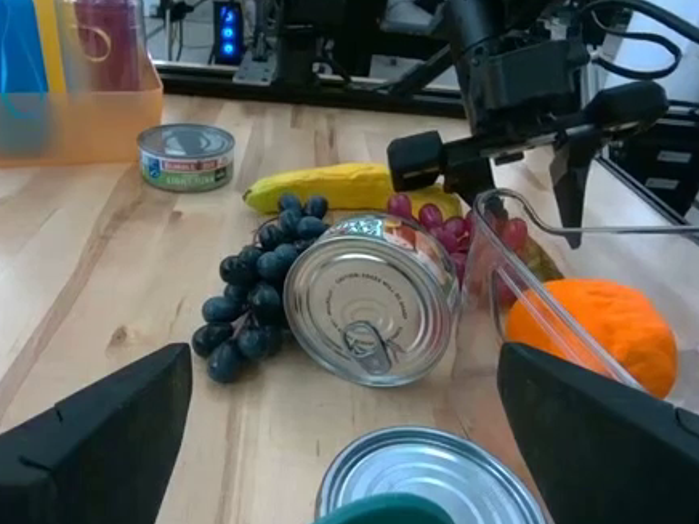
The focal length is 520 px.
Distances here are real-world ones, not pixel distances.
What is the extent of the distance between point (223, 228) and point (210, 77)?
0.38 meters

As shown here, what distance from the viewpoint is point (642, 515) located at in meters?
0.07

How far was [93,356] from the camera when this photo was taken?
0.27 m

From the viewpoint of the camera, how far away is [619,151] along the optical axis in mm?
802

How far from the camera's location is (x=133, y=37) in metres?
0.46

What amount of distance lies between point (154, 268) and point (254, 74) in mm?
454

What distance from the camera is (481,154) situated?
13.94 inches

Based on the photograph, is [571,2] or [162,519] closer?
[162,519]

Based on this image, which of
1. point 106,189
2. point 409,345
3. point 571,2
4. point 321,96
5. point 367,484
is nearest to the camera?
point 367,484

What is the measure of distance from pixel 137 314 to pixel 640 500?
28.2 cm

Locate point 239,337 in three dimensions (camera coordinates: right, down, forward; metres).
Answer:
(-0.058, 0.040, 0.268)

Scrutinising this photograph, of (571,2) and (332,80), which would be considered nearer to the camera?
(571,2)

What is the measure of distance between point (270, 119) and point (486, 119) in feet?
1.14

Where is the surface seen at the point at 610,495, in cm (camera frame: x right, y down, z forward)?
(3.8, 3.4, 7.8)

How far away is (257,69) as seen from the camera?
725 mm

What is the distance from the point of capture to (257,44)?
2.454 feet

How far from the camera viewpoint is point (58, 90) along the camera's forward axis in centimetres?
44.8

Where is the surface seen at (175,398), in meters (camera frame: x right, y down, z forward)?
(-0.032, 0.025, 0.093)

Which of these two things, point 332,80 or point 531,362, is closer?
point 531,362

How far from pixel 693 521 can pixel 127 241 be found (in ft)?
1.20

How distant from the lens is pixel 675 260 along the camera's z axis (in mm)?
453

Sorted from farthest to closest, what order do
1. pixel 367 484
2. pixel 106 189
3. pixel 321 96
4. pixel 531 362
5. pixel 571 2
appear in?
1. pixel 321 96
2. pixel 106 189
3. pixel 571 2
4. pixel 367 484
5. pixel 531 362

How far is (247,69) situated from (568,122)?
505 millimetres
